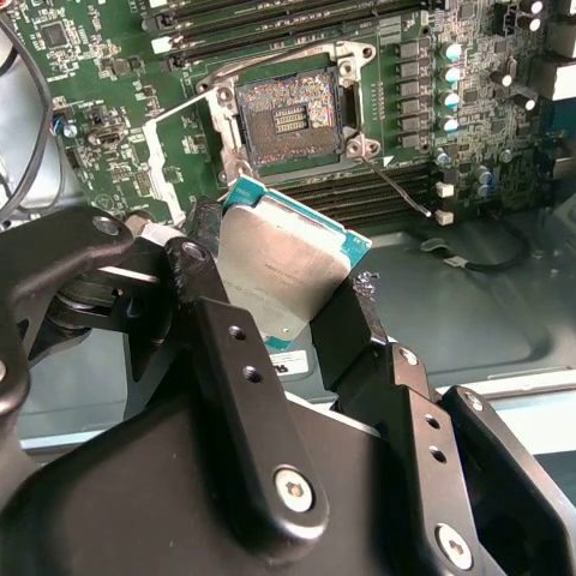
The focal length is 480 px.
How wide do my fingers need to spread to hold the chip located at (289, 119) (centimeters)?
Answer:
Roughly 5.6 cm.
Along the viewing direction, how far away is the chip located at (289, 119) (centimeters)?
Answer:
Roughly 28.4 cm.
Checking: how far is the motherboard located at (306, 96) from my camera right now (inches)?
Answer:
Roughly 10.9 in.
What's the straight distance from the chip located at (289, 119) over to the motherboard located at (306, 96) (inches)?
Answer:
Roughly 0.6 in.
